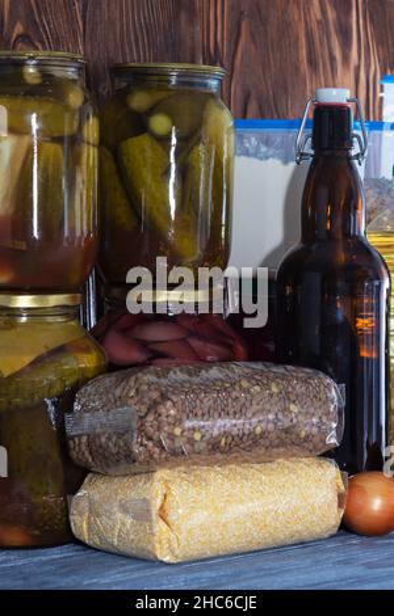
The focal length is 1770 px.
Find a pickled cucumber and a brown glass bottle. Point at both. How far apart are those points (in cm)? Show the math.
Pickled cucumber: at (219, 177), depth ≈ 147.4 cm
Brown glass bottle: at (338, 292), depth ≈ 142.3 cm
Offset across the image ≈ 13.5 cm
Depth offset = 147.4 - 142.3 = 5.1 cm
Total distance = sqrt(offset across the image^2 + depth offset^2) = sqrt(13.5^2 + 5.1^2) = 14.4 cm
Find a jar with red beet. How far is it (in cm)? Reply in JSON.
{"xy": [166, 337], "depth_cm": 142.7}
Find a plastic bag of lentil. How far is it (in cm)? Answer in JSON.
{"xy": [202, 417], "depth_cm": 130.8}
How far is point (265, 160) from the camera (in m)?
1.59
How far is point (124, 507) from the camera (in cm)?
130.7
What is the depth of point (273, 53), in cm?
164.7
